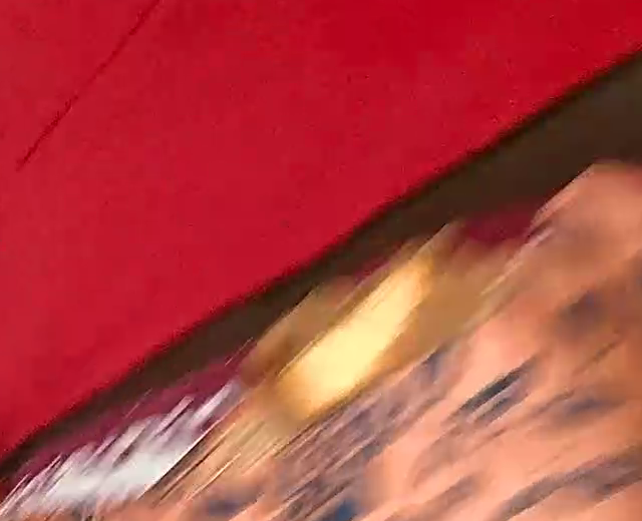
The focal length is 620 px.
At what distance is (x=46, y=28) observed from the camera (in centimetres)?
58.3

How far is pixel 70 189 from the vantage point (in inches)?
23.86

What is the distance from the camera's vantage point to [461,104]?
40.9 cm

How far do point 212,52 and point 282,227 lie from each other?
162mm

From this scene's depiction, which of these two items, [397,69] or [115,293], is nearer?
[397,69]

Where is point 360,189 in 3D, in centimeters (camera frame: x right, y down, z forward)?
(3.0, -5.4, 46.1)

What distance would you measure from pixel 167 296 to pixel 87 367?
6.14 inches

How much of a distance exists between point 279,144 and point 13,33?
371 millimetres

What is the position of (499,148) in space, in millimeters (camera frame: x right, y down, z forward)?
(120, -80, 402)

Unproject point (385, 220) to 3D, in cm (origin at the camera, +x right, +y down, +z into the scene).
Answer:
(4.7, -3.0, 44.9)

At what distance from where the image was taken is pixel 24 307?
2.223 feet

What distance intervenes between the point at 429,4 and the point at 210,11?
0.615ft

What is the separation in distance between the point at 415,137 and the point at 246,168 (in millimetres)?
148

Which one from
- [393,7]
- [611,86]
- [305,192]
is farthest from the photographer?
[305,192]

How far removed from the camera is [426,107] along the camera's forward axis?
42.2 cm

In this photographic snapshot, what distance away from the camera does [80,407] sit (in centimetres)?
64.6

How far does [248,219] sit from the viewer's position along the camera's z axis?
51.4cm

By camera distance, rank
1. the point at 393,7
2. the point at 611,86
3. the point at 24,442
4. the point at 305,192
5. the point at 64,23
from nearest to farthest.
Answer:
the point at 611,86 → the point at 393,7 → the point at 305,192 → the point at 64,23 → the point at 24,442

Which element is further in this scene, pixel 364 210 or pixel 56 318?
pixel 56 318

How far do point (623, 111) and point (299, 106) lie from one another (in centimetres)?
24.0

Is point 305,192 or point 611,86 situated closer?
point 611,86

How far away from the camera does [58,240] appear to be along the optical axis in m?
0.629

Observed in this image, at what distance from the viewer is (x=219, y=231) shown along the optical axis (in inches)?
20.87
